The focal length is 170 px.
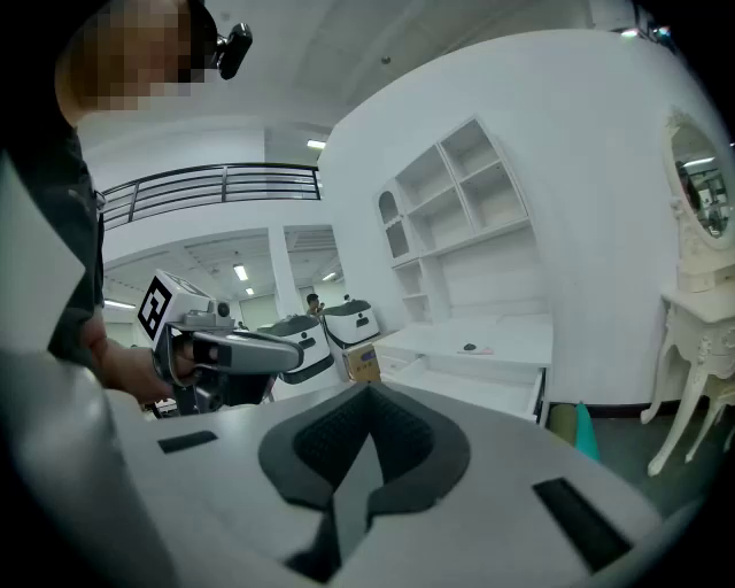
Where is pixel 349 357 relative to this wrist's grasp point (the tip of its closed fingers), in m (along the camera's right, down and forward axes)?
(-0.161, 0.459, 1.271)

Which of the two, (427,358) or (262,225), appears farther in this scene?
(262,225)

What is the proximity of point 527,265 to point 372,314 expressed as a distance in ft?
4.997

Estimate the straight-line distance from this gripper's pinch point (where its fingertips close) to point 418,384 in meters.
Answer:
0.790

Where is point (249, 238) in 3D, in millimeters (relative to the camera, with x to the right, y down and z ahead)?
(-2039, -979, 2510)

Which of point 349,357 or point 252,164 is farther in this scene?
point 252,164

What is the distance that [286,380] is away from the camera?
1191 mm

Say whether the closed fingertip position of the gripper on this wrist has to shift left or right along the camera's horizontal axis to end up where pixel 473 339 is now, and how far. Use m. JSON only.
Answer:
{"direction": "right", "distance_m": 0.527}

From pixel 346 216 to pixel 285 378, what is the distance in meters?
2.075

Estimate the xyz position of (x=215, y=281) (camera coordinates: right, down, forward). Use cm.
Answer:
(-396.3, -35.9, 355.4)

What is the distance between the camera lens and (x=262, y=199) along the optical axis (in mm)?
2203

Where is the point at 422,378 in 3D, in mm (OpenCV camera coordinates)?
(261, 415, 802)

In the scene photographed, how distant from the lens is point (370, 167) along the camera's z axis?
1.650 meters

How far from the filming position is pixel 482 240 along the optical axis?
3.195ft

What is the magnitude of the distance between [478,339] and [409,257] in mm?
714

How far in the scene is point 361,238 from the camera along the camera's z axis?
6.851ft

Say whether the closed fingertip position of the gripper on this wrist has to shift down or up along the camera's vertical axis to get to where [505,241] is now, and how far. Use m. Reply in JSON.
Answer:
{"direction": "up", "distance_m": 0.385}

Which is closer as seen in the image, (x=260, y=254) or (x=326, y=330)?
(x=326, y=330)

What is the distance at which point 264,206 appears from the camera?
2.100 meters

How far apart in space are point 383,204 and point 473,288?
0.964 metres

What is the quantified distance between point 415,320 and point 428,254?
0.587 metres

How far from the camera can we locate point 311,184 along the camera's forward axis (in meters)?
2.746

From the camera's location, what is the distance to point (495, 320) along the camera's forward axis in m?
0.907

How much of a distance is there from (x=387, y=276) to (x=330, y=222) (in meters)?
1.535

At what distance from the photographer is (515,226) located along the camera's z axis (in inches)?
28.07

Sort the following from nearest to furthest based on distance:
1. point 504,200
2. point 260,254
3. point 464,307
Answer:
point 504,200 → point 464,307 → point 260,254

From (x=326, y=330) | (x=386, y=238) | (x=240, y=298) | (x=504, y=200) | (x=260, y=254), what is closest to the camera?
(x=504, y=200)
